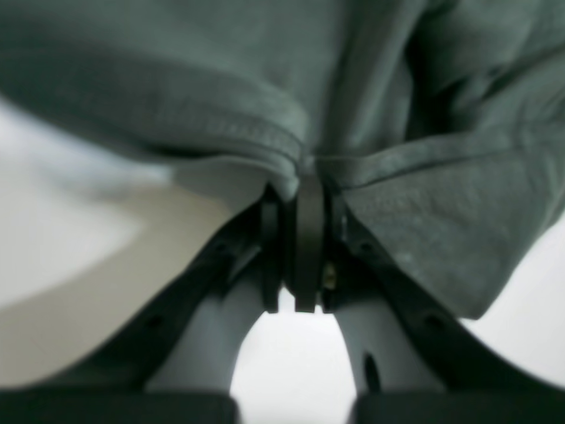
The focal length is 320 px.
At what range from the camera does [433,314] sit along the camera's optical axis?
63 mm

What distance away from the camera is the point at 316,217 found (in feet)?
0.304

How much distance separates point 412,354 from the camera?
0.186ft

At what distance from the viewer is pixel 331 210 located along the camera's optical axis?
9.6 centimetres

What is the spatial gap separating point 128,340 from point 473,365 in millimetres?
60

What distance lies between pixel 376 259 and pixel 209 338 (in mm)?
44

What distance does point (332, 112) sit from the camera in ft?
0.448

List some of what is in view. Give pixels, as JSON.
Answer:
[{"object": "T-shirt", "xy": [446, 224]}]

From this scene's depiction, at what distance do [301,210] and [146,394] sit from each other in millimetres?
61

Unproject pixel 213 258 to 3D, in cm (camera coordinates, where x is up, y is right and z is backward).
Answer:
(-1.2, -1.7, -8.1)

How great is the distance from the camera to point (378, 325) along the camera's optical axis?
7.1 centimetres

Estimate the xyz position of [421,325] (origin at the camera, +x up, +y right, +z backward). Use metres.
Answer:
(-0.022, 0.027, -0.061)

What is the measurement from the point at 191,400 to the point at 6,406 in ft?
0.078

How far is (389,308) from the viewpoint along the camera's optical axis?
6.6cm

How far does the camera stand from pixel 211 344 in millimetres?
72
